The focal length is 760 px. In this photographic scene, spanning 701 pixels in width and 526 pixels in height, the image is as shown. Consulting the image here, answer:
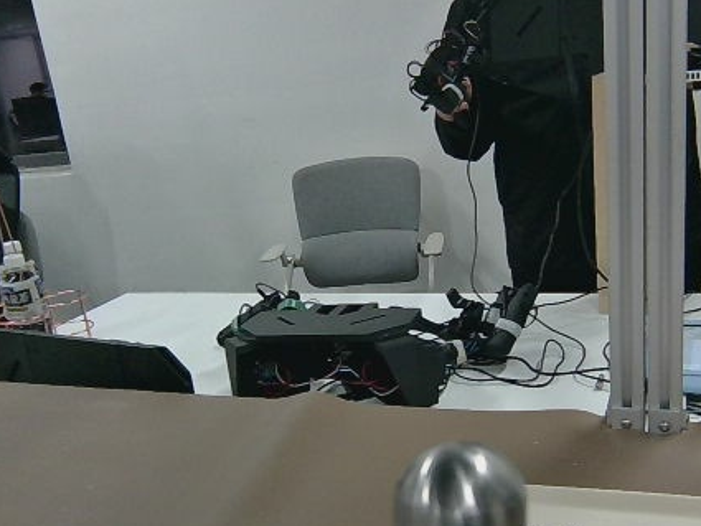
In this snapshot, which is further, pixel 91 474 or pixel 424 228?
pixel 424 228

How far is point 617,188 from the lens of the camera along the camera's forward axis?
0.63m

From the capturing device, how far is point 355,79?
2.71 metres

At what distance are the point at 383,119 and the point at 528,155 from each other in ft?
4.14

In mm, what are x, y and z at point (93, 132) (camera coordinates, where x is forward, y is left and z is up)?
(3131, 1022, 516)

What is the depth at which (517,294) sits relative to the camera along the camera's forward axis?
1.14 m

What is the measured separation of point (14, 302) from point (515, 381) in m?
0.81

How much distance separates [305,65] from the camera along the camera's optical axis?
275.8 centimetres

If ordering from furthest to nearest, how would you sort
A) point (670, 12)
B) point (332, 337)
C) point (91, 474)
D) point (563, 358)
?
point (563, 358) → point (332, 337) → point (91, 474) → point (670, 12)

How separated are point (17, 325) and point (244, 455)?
69.5 cm

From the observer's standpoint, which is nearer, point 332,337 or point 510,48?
point 332,337

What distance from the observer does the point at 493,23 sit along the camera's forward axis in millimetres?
1226

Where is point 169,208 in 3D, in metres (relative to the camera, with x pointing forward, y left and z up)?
(3.112, 0.724, 0.215)

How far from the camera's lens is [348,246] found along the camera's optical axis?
2.61 meters

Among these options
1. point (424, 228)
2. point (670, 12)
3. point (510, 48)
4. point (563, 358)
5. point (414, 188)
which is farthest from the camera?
point (424, 228)

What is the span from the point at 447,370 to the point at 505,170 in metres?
0.61

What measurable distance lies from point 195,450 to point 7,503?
0.578 ft

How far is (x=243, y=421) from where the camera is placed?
2.695 ft

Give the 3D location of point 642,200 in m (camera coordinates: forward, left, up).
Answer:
(0.627, -0.243, 0.052)

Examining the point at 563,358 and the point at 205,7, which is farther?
the point at 205,7

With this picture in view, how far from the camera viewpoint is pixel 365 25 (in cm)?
264.8

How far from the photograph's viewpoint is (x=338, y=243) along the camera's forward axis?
2.62 metres

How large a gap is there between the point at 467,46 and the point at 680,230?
2.505 feet
